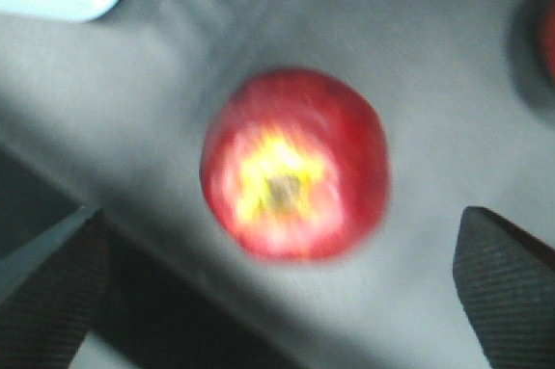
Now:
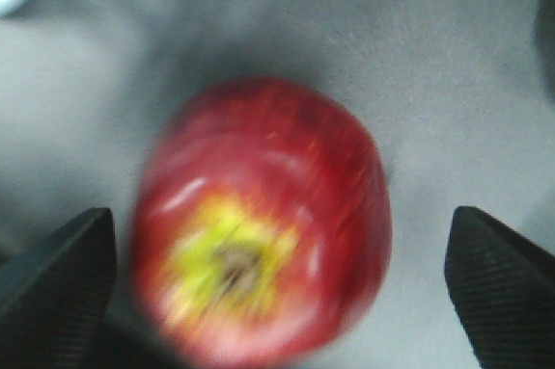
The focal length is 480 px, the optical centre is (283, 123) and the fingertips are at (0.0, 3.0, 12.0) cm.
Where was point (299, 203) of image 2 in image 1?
[327, 143]
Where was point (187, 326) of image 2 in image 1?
[248, 228]
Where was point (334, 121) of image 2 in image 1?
[351, 98]
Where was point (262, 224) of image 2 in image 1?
[300, 156]
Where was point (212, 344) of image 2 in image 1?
[266, 239]
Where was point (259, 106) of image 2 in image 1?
[297, 83]
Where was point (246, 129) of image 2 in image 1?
[289, 97]
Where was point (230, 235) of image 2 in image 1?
[277, 166]
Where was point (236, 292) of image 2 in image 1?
[281, 204]
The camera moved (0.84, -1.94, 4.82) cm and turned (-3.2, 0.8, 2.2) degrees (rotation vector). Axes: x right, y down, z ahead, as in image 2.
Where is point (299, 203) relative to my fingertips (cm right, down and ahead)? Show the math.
In image 1: (327, 143)
Lens distortion: small
With the camera's turn undone = (327, 143) rotated by (3.2, -0.8, -2.2) degrees = (320, 115)
Shift in y = 115 - 203 = -88 px
Pixels from centre = 115 - 123 = -8 px
Depth = (focal length · move down - pixels from centre · move ahead) / shift = (480 · (-1.94) - (-8) · 4.82) / (-88) = (-931.2 - (-38.56)) / (-88) = -892.64 / (-88) = 10.1 cm
Right of the camera = (x - centre x) · depth / focal length = (299 - 283) · 10.1 / 480 = 0.3 cm
Down from the camera = (y - centre y) · depth / focal length = (203 - 123) · 10.1 / 480 = 1.7 cm
Offset = (right, down, depth) - fingertips = (0.3, 1.7, 10.1) - (0.0, 3.0, 12.0) = (0.3, -1.3, -1.9) cm
Is that point where the fingertips would close? no
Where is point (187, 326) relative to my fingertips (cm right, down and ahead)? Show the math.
In image 1: (248, 228)
Lens distortion: small
With the camera's turn undone = (248, 228) rotated by (3.2, -0.8, -2.2) degrees = (245, 202)
Shift in y = 202 - 326 = -124 px
Pixels from centre = 202 - 123 = 79 px
Depth = (focal length · move down - pixels from centre · move ahead) / shift = (480 · (-1.94) - 79 · 4.82) / (-124) = (-931.2 - 380.78) / (-124) = -1311.98 / (-124) = 10.6 cm
Right of the camera = (x - centre x) · depth / focal length = (187 - 283) · 10.6 / 480 = -2.1 cm
Down from the camera = (y - centre y) · depth / focal length = (326 - 123) · 10.6 / 480 = 4.5 cm
Offset = (right, down, depth) - fingertips = (-2.1, 4.5, 10.6) - (0.0, 3.0, 12.0) = (-2.1, 1.5, -1.4) cm
Is that point where the fingertips would close? maybe
